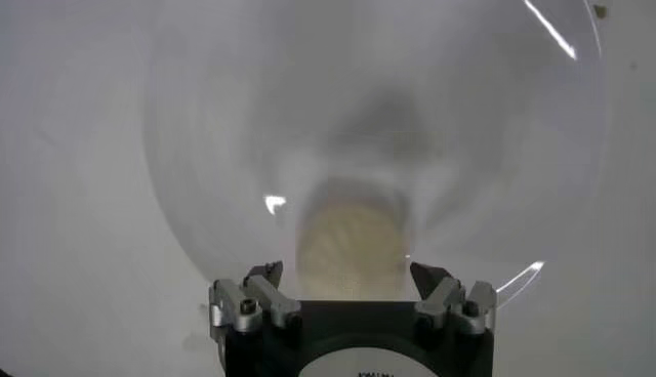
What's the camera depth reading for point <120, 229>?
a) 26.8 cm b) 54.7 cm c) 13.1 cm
a)
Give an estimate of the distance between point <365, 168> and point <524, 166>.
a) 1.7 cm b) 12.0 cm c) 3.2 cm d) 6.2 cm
b)
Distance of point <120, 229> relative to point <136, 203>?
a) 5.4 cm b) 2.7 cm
b)
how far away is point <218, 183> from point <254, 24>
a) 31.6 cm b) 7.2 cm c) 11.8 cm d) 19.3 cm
c)
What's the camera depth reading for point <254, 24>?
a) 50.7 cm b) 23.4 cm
b)
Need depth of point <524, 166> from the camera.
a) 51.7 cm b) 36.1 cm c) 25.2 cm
c)
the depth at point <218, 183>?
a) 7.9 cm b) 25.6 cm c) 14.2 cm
b)
